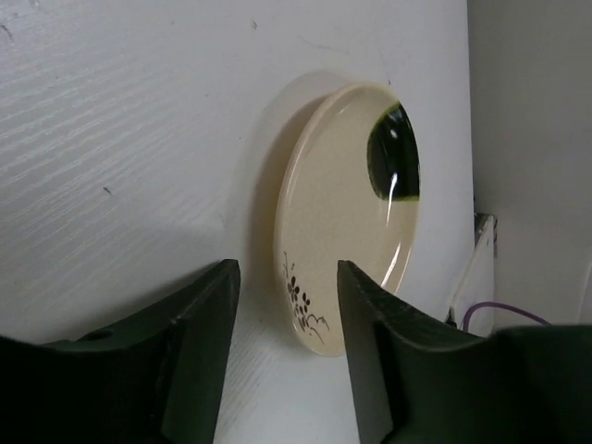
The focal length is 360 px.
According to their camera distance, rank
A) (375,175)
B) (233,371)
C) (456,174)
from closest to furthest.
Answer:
(233,371)
(375,175)
(456,174)

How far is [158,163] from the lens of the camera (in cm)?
11.5

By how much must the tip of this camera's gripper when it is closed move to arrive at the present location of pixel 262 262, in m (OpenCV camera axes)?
(-0.010, -0.001, 0.013)

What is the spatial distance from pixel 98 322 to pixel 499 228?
0.58 meters

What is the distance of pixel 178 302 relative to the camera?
9.7cm

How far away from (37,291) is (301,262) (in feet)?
0.36

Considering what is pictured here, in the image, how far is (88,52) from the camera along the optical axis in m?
0.09

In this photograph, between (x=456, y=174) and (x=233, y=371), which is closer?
(x=233, y=371)

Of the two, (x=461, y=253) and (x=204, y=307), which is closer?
(x=204, y=307)

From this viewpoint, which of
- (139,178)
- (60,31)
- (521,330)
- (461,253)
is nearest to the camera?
(521,330)

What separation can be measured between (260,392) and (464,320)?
0.40m

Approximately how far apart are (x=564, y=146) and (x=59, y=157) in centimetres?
51.3

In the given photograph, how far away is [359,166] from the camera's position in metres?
0.21

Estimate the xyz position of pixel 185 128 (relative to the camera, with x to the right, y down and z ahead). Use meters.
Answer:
(-0.038, -0.033, 0.121)

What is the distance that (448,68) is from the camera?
0.32m

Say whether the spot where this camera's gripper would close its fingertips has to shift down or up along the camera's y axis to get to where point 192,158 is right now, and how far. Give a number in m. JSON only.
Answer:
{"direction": "up", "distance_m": 0.040}

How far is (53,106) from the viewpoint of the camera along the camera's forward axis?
0.09 metres

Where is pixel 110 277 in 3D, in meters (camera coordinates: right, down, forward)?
(-0.057, 0.015, 0.109)

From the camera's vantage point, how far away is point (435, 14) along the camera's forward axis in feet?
0.90

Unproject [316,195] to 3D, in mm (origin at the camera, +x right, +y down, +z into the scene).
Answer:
(9, -16, 182)

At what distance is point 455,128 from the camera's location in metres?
0.35

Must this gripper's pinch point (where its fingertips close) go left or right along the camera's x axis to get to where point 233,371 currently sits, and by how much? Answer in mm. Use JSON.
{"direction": "left", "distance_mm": 23}

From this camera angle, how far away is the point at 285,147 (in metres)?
0.16

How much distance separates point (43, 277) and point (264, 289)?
89 millimetres

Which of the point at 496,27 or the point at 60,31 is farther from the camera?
the point at 496,27

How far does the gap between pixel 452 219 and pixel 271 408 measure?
0.30m

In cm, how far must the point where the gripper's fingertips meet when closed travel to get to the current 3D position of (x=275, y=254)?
0.8
